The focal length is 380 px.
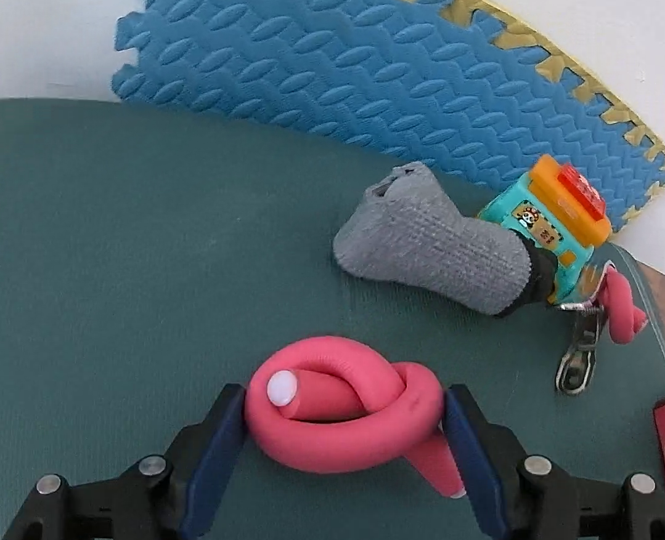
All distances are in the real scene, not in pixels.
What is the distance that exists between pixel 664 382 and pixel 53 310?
464 mm

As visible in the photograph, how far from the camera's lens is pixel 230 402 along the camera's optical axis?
0.101m

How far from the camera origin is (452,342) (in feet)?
0.602

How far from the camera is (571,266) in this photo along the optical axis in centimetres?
20.9

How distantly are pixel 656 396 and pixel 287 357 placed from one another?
1.110 ft

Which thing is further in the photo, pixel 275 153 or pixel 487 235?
pixel 275 153

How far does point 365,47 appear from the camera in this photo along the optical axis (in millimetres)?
237

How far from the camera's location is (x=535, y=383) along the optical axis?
18.8cm

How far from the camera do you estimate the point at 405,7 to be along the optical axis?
21.2 cm

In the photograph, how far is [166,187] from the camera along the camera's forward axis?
0.174 metres

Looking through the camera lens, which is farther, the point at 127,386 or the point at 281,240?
the point at 281,240

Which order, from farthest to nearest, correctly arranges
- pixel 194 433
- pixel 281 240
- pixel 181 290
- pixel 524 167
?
1. pixel 524 167
2. pixel 281 240
3. pixel 181 290
4. pixel 194 433

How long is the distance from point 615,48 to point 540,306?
263 millimetres

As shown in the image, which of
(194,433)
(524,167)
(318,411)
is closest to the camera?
(194,433)

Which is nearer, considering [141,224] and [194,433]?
[194,433]

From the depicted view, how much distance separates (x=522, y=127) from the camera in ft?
0.952

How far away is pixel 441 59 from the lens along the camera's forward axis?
0.245m

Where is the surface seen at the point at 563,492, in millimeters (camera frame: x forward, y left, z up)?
(56, -46, -44)

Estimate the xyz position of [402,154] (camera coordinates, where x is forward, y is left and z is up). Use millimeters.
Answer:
(314, -60, 101)

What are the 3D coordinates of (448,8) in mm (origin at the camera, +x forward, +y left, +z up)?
(212, -79, 186)

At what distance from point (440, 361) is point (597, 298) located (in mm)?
121

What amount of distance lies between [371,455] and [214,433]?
42mm

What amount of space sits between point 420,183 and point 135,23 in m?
0.230
